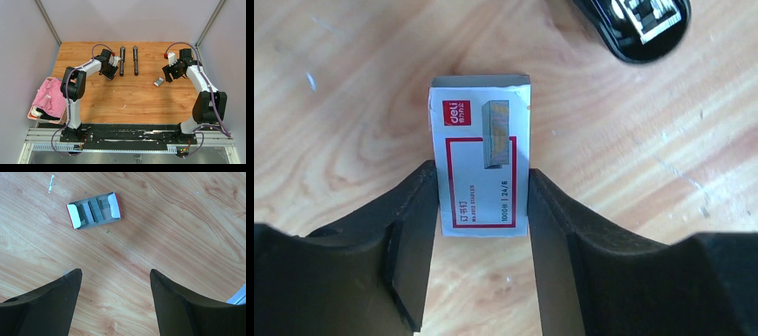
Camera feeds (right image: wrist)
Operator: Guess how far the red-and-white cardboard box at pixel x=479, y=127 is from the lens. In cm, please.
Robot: Roughly 12.5 centimetres from the viewpoint.
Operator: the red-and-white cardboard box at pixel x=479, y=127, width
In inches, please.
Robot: It measures about 1.4 inches.
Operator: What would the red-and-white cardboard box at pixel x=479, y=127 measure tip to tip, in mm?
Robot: I'd put the red-and-white cardboard box at pixel x=479, y=127 at 68 millimetres.
